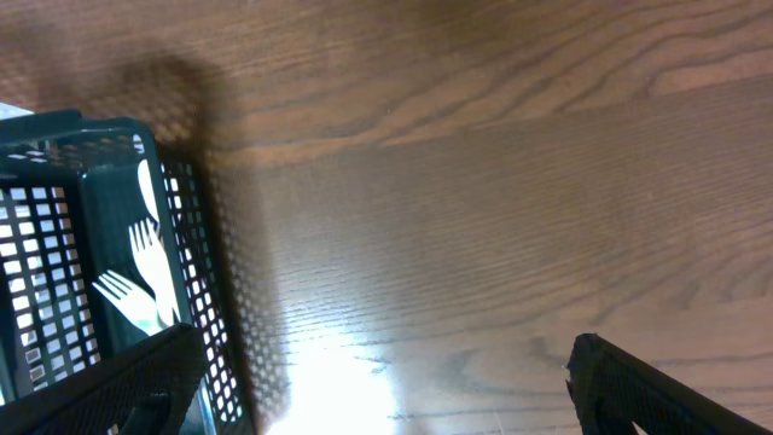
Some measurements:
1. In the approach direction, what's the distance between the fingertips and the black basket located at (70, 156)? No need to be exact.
Only counting the approach direction, the black basket located at (70, 156) is forward of the fingertip plane by 191 mm.
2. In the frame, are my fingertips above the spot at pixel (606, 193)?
No.
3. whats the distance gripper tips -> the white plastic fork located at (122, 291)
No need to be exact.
Right now, the white plastic fork located at (122, 291) is 303 mm from the gripper tips.
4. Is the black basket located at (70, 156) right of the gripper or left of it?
In the photo, the black basket located at (70, 156) is found to the left of the gripper.
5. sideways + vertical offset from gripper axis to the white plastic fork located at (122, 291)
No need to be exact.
Aligning the claw with the white plastic fork located at (122, 291) in gripper coordinates takes 211 mm left and 114 mm down.
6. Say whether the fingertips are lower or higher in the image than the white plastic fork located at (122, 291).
In the image, the fingertips appear lower than the white plastic fork located at (122, 291).
